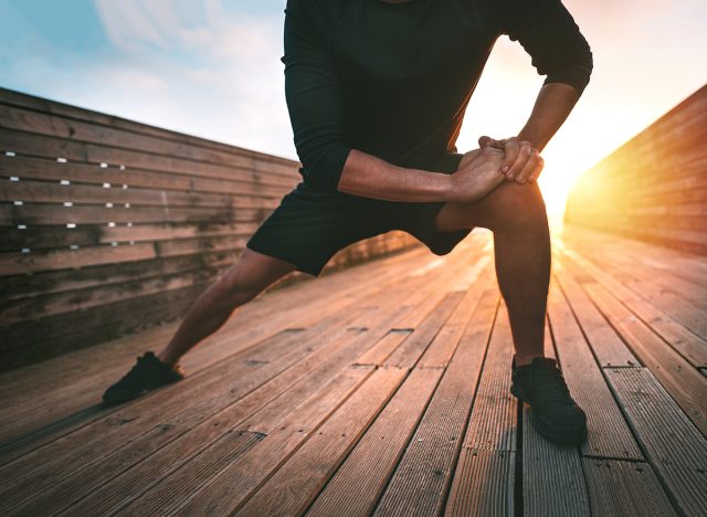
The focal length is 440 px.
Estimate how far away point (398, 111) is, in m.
0.878
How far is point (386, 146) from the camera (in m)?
0.931
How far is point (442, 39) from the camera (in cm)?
82.0
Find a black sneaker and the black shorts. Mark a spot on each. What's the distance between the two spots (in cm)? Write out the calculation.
Black sneaker: at (549, 401), depth ≈ 78.5 cm
Black shorts: at (346, 224), depth ≈ 97.3 cm
Gap across the image ≈ 48.8 cm
Depth gap = 97.3 - 78.5 = 18.8 cm
Distance = √(gap across the image² + depth gap²) = √(48.8² + 18.8²) = 52.3 cm
